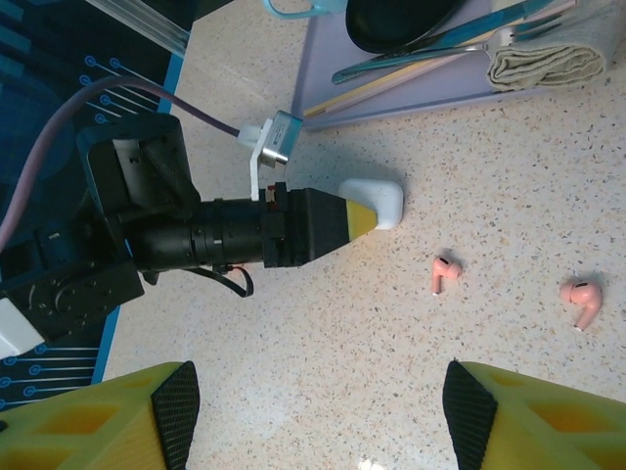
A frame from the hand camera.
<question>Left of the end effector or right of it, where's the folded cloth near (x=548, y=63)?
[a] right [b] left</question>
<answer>[a] right</answer>
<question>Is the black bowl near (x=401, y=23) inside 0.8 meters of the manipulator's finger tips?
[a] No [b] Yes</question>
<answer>[b] Yes</answer>
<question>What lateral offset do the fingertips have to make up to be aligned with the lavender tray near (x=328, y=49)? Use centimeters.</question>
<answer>Right by 1.3 centimeters</answer>
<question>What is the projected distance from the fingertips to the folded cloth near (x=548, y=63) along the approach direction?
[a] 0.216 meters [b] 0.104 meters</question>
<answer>[a] 0.216 meters</answer>
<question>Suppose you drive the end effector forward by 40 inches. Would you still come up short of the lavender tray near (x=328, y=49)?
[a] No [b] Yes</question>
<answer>[a] No</answer>
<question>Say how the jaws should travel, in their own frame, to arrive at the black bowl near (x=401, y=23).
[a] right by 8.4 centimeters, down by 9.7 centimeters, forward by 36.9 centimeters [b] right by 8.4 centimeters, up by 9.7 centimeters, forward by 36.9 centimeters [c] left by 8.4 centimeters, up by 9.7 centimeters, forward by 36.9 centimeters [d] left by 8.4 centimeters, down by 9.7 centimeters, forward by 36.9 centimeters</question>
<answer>[b] right by 8.4 centimeters, up by 9.7 centimeters, forward by 36.9 centimeters</answer>
